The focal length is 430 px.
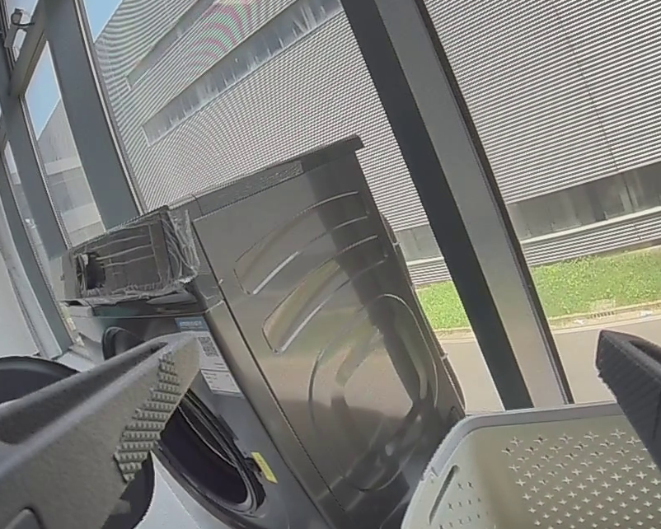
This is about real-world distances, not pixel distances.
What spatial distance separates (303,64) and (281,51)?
8.1 cm

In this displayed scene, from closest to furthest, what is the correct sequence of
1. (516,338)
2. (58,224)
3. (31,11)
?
(516,338), (31,11), (58,224)

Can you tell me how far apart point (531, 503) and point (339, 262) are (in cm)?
55.2

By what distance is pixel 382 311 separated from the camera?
734 millimetres

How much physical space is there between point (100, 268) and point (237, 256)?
0.860 ft

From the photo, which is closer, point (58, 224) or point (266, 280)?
point (266, 280)

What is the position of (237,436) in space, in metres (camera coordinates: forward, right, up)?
(0.596, -0.126, -0.235)

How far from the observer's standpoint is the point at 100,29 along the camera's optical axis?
1.541 metres

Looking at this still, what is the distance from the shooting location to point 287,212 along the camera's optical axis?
612 mm

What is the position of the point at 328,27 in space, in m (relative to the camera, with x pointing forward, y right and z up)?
(0.831, -0.016, 0.503)

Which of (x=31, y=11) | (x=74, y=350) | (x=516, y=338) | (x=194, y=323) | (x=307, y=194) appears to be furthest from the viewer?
(x=74, y=350)

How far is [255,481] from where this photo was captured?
2.169 feet

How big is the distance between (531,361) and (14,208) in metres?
4.504

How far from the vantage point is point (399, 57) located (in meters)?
0.628

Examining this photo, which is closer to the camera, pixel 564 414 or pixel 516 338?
pixel 564 414

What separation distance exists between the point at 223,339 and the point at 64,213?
2693 mm

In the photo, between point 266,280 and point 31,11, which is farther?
point 31,11

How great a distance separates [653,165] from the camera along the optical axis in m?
0.577

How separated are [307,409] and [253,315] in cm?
14.8

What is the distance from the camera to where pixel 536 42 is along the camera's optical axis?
599 mm

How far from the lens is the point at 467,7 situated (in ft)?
2.112

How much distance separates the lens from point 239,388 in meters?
0.531

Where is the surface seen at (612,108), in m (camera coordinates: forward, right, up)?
(0.574, 0.462, 0.231)
